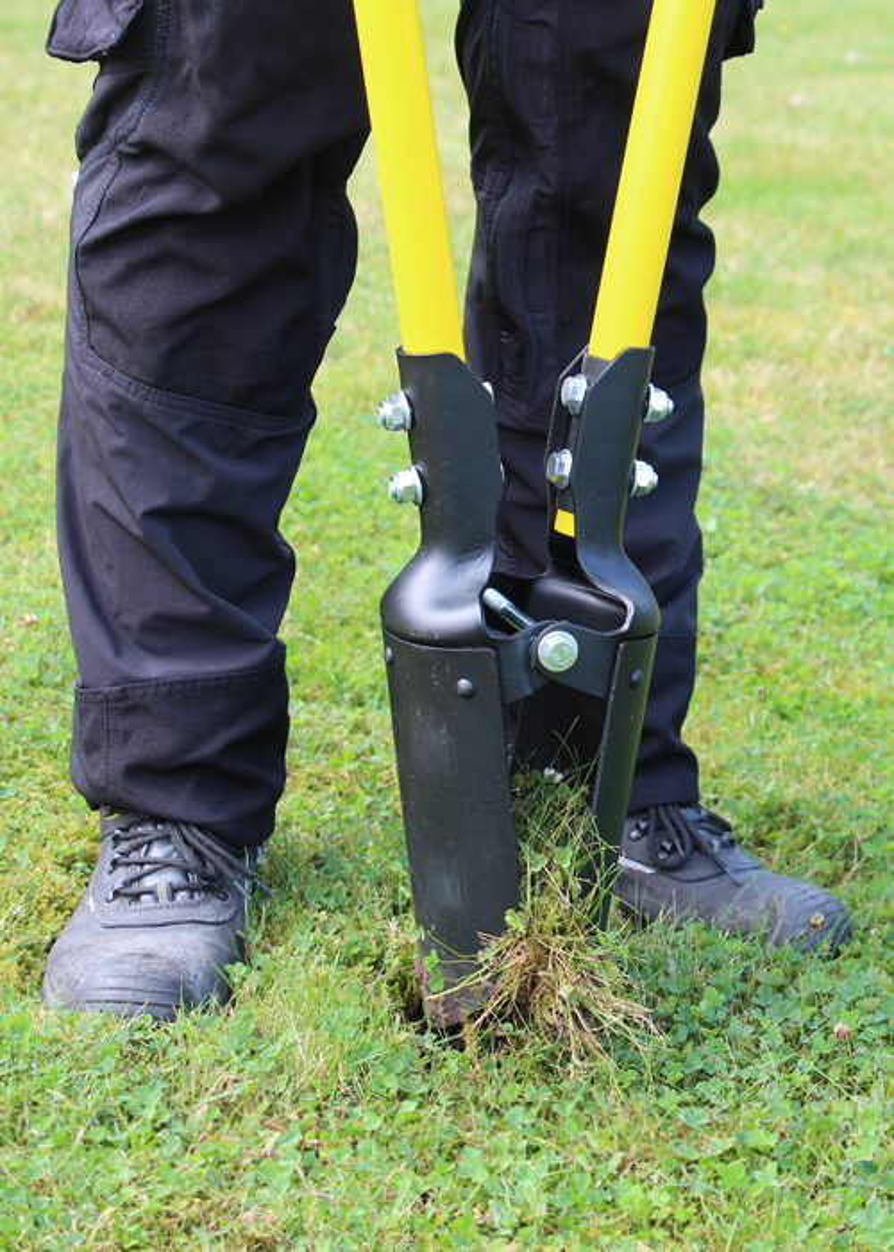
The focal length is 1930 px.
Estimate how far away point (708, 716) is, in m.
1.698
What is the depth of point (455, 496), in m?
1.133
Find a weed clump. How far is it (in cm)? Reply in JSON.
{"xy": [556, 939], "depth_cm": 114.6}
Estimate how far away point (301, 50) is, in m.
1.178
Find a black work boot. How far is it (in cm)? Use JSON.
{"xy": [719, 882], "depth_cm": 137.0}
